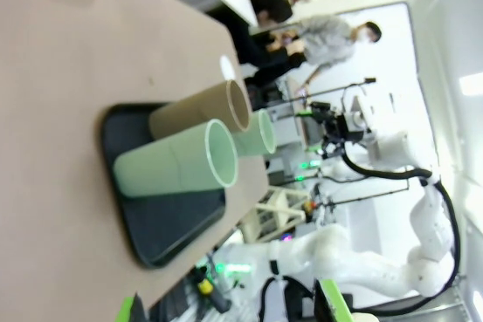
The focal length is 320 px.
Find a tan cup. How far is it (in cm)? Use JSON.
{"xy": [224, 103], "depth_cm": 46.7}
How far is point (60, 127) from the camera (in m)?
0.371
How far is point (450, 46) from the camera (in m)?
2.254
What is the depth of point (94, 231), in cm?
39.5
